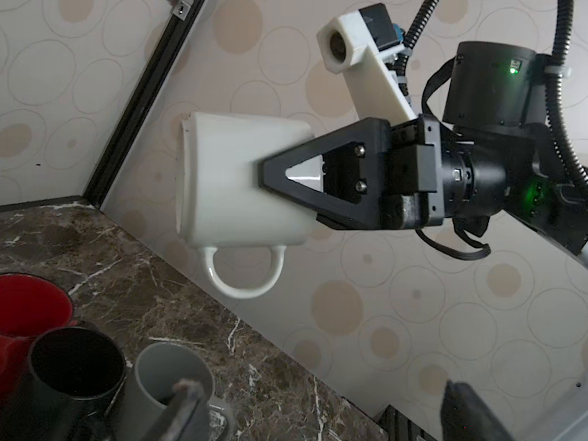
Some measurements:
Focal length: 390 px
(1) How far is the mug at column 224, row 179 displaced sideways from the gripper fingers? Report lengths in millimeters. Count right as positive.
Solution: -53
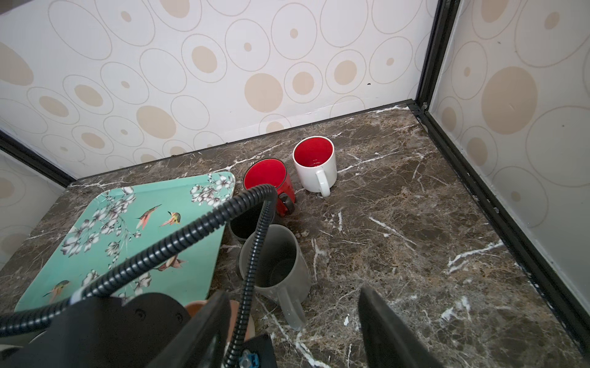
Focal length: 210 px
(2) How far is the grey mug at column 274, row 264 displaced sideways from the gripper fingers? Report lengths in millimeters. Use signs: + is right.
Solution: -32
